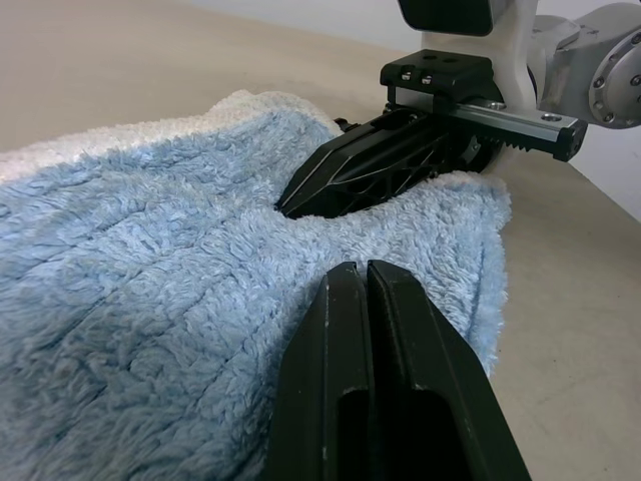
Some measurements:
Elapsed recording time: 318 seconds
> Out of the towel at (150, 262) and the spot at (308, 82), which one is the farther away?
spot at (308, 82)
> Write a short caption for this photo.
Two black robot grippers work with a fluffy blue cloth on a flat beige surface.
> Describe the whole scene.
A fluffy light blue cloth with a whitish edge lies on a plain beige surface. A black gripper on a white and grey robot arm reaches into it from the upper right, while the dark fingers of another gripper point in from the bottom of the view.
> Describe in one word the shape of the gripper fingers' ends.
Tapered
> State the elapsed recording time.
The elapsed recording time is 318 seconds.
